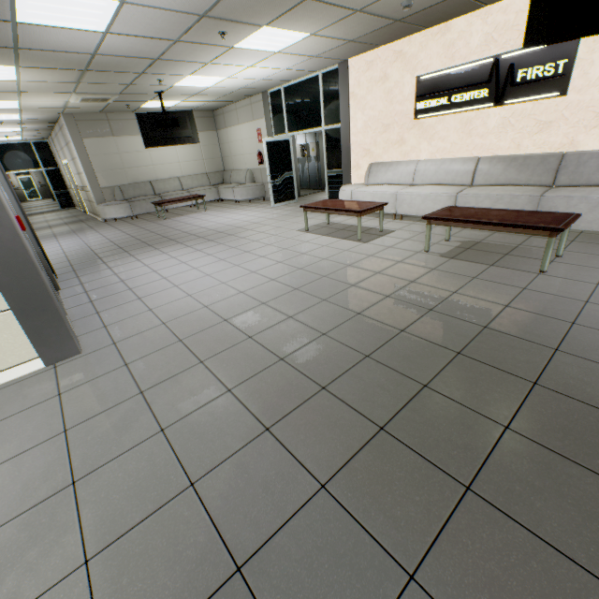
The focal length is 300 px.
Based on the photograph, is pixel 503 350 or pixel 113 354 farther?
pixel 113 354

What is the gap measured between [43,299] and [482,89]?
701 cm

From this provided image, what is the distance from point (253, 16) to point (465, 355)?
5153mm

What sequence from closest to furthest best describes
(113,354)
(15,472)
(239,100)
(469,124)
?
1. (15,472)
2. (113,354)
3. (469,124)
4. (239,100)

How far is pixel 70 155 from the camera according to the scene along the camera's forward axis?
11.0 metres

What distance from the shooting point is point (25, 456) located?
1904mm

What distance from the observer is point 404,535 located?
131cm

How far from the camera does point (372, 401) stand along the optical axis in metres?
2.02

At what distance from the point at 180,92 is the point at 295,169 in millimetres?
4142

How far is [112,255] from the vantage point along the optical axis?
6211 mm

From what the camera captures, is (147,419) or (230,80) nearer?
(147,419)

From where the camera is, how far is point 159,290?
13.8 ft

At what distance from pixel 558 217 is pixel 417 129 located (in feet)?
12.5

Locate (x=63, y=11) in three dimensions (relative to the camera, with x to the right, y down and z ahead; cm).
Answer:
(-278, -338, 352)

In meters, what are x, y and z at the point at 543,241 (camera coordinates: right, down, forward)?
(3.56, -0.84, 4.37)

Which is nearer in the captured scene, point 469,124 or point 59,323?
point 59,323

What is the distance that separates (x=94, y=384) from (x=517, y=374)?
326 centimetres

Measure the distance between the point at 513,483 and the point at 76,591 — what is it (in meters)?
2.02

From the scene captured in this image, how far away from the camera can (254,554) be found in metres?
1.31

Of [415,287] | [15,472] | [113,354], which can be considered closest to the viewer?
[15,472]

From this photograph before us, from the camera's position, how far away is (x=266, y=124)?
32.1 feet

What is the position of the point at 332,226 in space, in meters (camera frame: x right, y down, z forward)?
(0.73, -1.61, 6.57)

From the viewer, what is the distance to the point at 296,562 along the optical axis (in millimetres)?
1271
